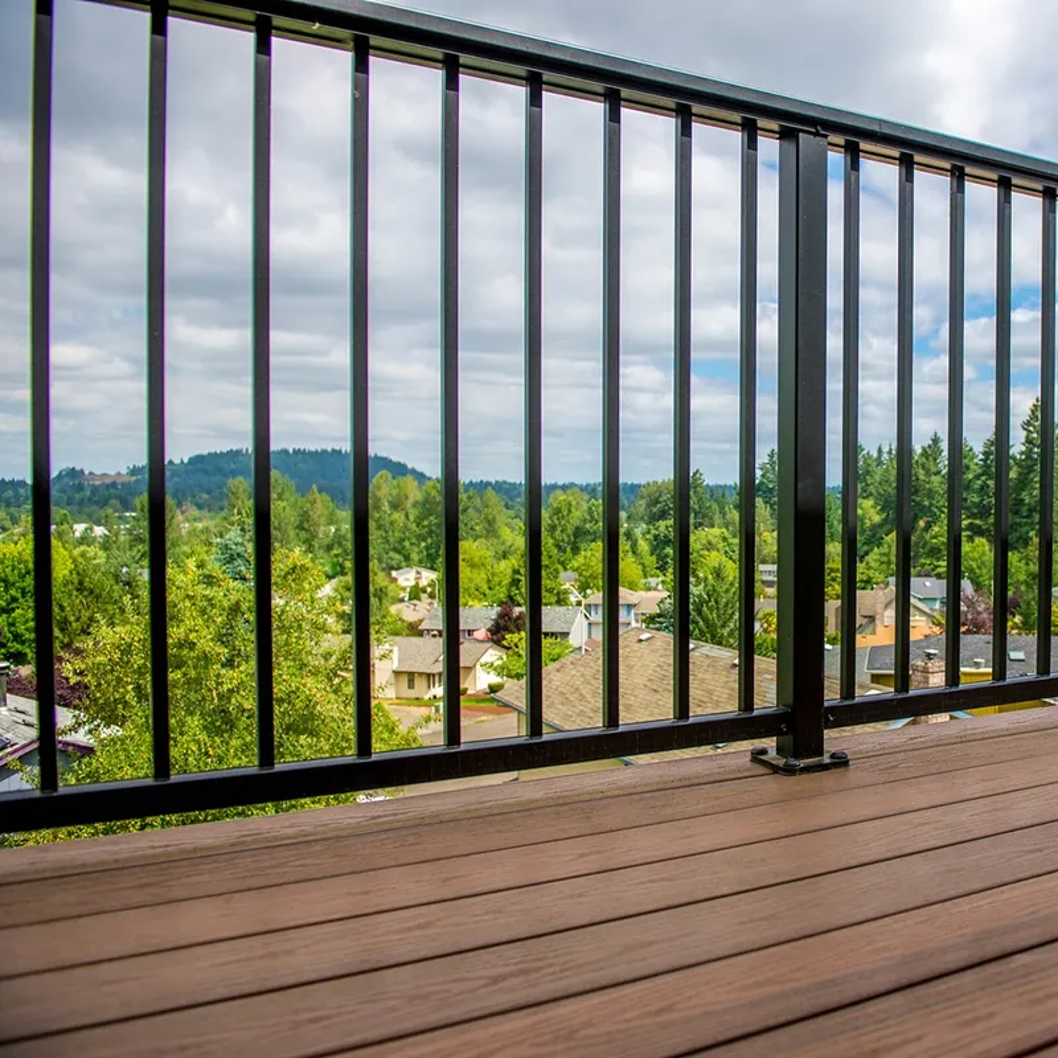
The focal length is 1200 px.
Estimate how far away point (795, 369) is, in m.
1.570
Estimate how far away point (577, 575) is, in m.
1.839
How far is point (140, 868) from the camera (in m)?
1.294
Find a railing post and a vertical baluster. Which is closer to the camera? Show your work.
Railing post: at (800, 454), depth ≈ 157.6 cm
Vertical baluster: at (263, 390), depth ≈ 136.4 cm
Comparison: 136.4 < 157.6
Closer: vertical baluster
